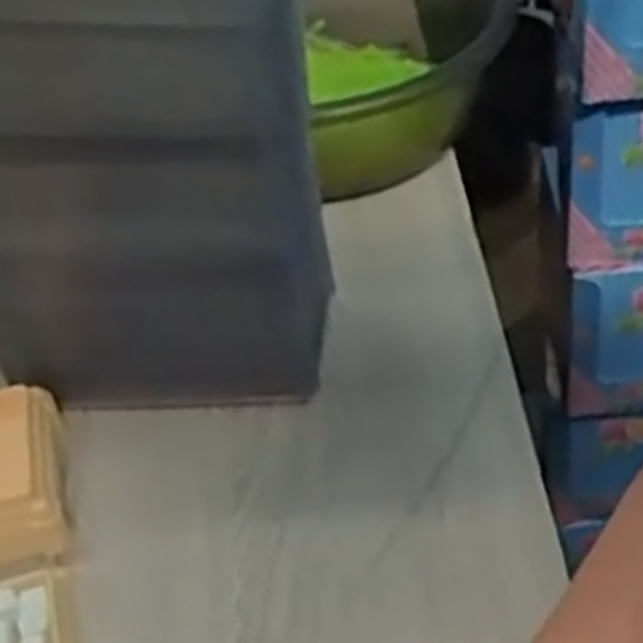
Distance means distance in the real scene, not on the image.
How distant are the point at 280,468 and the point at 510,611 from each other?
0.126 m

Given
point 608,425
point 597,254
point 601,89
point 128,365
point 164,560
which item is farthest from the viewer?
point 608,425

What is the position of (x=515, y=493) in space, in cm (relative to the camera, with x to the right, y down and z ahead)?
(8.1, 7.1, 47.6)

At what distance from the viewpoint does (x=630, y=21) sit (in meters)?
0.661

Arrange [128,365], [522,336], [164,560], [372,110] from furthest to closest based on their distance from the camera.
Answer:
[522,336], [372,110], [128,365], [164,560]

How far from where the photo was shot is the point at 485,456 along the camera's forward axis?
1.646 feet

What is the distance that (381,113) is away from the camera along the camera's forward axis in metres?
0.598

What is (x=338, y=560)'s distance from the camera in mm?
467

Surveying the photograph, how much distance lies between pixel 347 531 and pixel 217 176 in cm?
15.3

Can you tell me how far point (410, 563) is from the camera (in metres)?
0.459

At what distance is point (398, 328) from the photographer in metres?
0.581

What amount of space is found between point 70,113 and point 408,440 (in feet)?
0.650

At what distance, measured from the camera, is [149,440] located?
1.744 ft

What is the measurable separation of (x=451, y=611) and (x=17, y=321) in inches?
8.76

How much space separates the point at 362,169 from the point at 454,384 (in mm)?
147

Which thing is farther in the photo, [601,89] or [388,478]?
[601,89]

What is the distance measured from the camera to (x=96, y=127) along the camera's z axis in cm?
44.7

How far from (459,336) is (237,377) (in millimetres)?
122

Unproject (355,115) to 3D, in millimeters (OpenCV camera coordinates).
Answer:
(18, -103, 591)

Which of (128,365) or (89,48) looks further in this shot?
(128,365)

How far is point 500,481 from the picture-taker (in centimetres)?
48.5

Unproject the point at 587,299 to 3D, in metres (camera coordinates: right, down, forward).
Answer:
(0.181, -0.015, 0.786)

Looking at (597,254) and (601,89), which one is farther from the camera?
(597,254)
